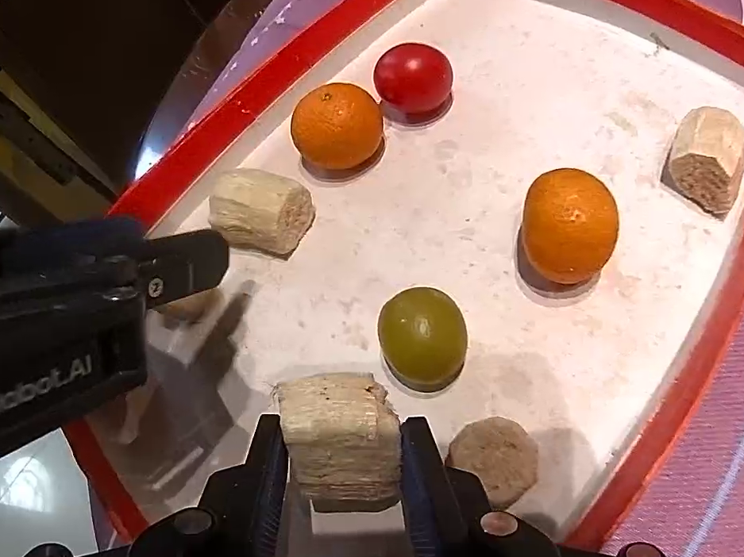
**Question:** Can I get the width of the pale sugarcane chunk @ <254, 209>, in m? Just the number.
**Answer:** 0.039

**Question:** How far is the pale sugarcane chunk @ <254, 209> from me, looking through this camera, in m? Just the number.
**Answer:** 0.168

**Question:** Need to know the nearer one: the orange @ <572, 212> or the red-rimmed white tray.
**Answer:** orange

